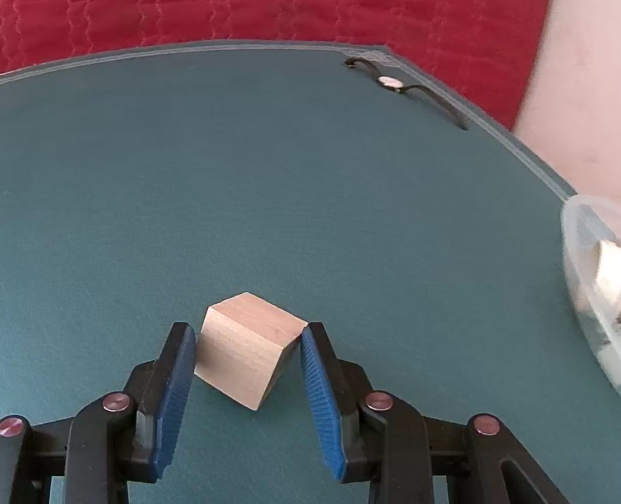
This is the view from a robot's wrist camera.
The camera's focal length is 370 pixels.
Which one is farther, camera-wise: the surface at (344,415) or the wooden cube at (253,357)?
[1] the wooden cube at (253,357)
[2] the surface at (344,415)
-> 1
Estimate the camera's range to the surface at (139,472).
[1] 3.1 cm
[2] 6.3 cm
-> 2
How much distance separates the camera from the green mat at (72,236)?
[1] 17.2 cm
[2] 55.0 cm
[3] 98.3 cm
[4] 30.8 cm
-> 1
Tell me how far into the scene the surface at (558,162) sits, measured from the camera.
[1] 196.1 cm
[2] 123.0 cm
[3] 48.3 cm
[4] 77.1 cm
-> 4
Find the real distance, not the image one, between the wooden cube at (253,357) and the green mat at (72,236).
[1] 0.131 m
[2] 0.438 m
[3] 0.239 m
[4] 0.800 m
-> 1
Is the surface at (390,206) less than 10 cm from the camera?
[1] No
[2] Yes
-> 1
